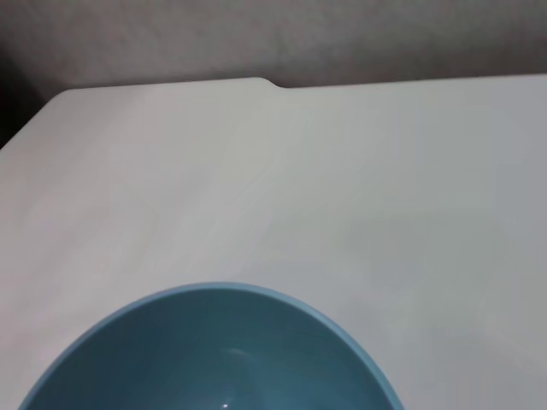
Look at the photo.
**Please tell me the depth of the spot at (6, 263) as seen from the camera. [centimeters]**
It's about 53cm away.

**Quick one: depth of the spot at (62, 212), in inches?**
About 22in from the camera.

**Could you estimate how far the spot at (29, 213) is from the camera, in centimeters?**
Estimated at 59cm.

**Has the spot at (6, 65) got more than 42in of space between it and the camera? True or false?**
False.

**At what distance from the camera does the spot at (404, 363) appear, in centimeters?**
I'd estimate 30cm.

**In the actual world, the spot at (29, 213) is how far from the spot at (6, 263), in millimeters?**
Roughly 78mm in a straight line.

